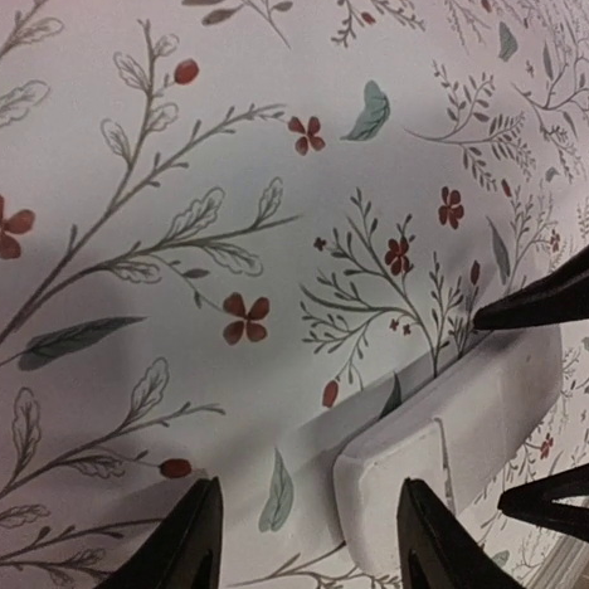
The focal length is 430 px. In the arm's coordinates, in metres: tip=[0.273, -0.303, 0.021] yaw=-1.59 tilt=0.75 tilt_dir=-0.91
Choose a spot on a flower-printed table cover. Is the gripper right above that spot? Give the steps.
Flower-printed table cover: at (208, 205)
Where the gripper would land: (265, 471)
Error right in the image ≈ -0.015 m
Error up in the image ≈ 0.071 m
Image right, in the arm's axes = (cos(yaw), sin(yaw)) = (cos(-1.59), sin(-1.59)) = (-0.019, -1.000)
Image up, in the arm's axes = (-sin(yaw), cos(yaw)) = (1.000, -0.019)
Move = error right × image right + error up × image up = -0.015 × (-0.019, -1.000) + 0.071 × (1.000, -0.019) = (0.071, 0.014) m
New position = tip + move = (0.273, -0.303) + (0.071, 0.014) = (0.344, -0.289) m
Length of the move = √(0.071² + 0.014²) = 0.072 m
Lined up (within 0.02 m)? 0.072 ≥ 0.02, so no
